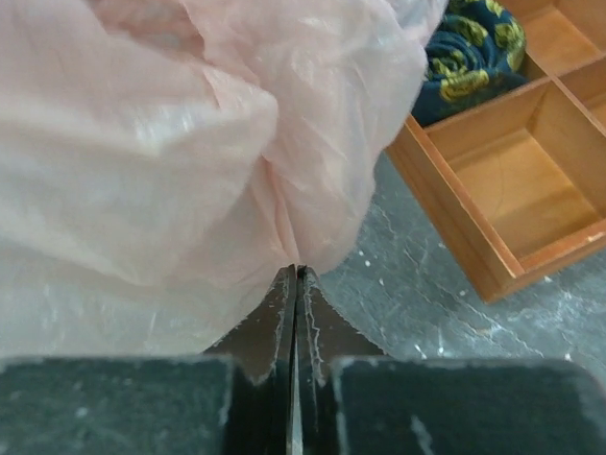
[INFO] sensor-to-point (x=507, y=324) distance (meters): 0.245
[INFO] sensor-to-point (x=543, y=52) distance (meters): 0.314
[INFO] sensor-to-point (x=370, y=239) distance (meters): 0.272
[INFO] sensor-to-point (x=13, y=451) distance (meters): 0.029
